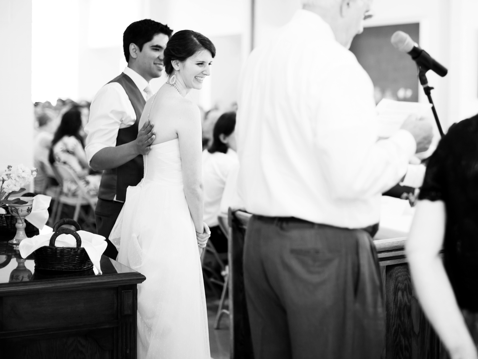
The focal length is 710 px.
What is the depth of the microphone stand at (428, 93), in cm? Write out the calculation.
Edge pixels: (417, 64), (444, 135)
Actual size across the line of sight: about 21.5 cm
Size in the image = sqrt((444 - 417)^2 + (135 - 64)^2) = 76 px
Distance = focal length * actual size / size in the image = 710 * 21.5 / 76 = 200.9 cm
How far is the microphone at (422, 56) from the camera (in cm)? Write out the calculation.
Edge pixels: (392, 34), (445, 75)
Actual size across the line of sight: about 18.4 cm
Size in the image = sqrt((445 - 392)^2 + (75 - 34)^2) = 67 px
Distance = focal length * actual size / size in the image = 710 * 18.4 / 67 = 195.0 cm
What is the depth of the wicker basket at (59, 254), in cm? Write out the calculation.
Edge pixels: (34, 263), (92, 263)
Actual size across the line of sight: about 18.8 cm
Size in the image = 92 - 34 = 58 px
Distance = focal length * actual size / size in the image = 710 * 18.8 / 58 = 230.1 cm
